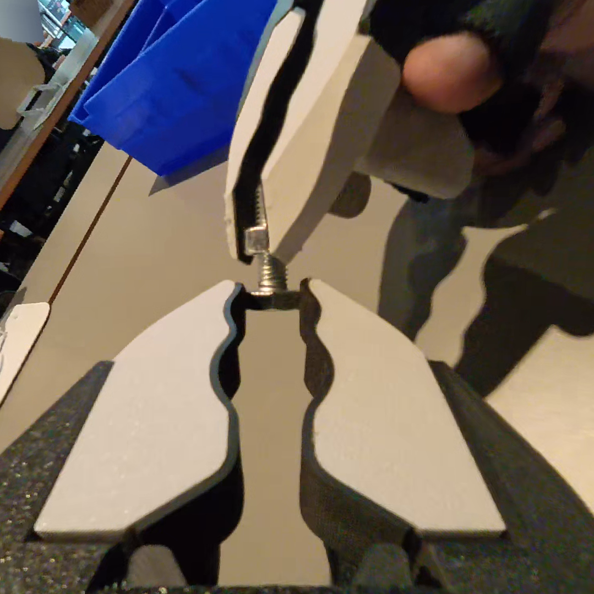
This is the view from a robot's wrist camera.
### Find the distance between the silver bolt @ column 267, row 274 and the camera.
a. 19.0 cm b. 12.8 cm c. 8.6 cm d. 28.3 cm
b

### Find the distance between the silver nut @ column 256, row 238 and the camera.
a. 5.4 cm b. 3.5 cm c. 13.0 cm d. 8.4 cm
c

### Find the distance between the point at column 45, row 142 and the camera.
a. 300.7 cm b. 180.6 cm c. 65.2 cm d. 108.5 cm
b

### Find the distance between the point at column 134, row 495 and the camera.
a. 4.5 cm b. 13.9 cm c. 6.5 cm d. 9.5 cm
c

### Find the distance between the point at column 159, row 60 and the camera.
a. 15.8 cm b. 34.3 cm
b

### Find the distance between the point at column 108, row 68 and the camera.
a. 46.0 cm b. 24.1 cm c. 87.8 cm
a

